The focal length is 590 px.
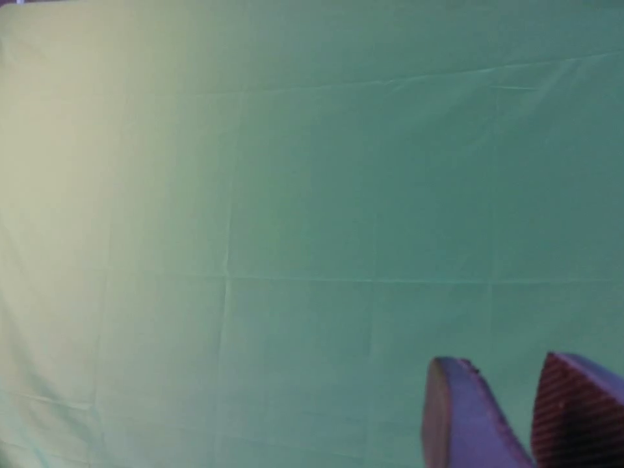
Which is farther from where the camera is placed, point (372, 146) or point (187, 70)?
point (187, 70)

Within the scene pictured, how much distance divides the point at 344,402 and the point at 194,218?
1.046 feet

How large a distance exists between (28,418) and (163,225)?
350 mm

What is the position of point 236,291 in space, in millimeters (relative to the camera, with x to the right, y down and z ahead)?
(-100, 76, 770)

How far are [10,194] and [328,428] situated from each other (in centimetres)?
62.2

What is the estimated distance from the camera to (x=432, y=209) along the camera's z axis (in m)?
0.705

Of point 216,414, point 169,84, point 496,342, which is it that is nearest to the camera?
point 496,342

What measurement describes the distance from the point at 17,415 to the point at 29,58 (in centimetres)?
56.8

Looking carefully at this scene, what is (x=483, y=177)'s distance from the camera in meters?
0.691

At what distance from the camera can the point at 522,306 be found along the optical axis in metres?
0.657

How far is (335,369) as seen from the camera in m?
0.713

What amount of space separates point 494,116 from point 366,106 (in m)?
0.156

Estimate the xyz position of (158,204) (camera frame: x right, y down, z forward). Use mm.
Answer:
(-217, -42, 830)

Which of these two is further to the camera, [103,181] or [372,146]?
[103,181]

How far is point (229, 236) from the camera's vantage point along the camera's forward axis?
2.578ft

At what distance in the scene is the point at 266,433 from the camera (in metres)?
0.729

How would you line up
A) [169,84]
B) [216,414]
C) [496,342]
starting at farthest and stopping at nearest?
[169,84]
[216,414]
[496,342]

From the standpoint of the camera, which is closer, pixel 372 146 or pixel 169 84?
pixel 372 146

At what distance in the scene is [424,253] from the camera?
27.59 inches

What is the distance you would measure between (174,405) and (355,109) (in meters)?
0.453

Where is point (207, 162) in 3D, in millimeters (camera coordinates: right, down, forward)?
(-145, -99, 815)

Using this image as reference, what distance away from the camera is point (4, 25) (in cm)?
99.6

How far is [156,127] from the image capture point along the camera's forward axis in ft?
2.799
